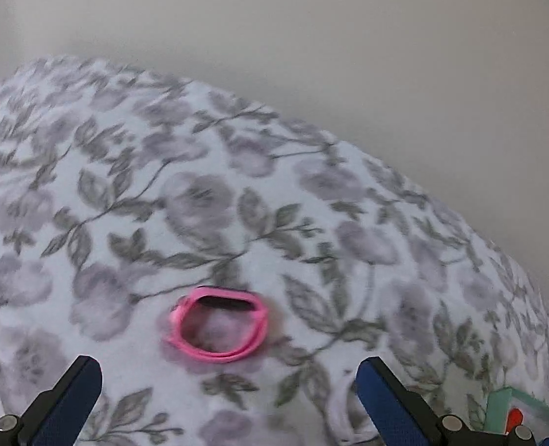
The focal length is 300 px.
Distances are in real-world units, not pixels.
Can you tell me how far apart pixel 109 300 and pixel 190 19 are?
0.384 m

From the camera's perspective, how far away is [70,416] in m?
0.062

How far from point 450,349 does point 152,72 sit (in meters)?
0.509

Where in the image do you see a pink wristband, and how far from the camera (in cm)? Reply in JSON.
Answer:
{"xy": [219, 323], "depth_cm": 19.6}

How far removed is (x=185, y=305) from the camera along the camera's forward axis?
0.183 meters

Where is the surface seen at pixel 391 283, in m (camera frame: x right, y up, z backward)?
(0.107, -0.051, -0.255)

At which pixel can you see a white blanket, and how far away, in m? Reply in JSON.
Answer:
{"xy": [140, 240], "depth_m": 0.219}

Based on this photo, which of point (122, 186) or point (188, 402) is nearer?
point (188, 402)

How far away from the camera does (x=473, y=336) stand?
0.809ft

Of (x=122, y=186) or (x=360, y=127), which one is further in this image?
(x=360, y=127)

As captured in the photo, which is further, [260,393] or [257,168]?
[257,168]

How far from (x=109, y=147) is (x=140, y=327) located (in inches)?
7.68

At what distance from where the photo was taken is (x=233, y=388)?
171 millimetres

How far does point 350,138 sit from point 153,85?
0.272 m

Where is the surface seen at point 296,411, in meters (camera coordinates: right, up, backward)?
(0.018, -0.122, -0.171)

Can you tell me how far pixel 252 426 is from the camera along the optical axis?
159 mm

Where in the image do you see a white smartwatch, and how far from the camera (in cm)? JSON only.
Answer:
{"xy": [346, 421], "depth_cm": 17.4}

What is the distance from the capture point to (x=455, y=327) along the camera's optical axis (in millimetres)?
248

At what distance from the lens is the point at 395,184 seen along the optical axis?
13.64 inches

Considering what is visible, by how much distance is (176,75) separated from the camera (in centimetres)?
40.6
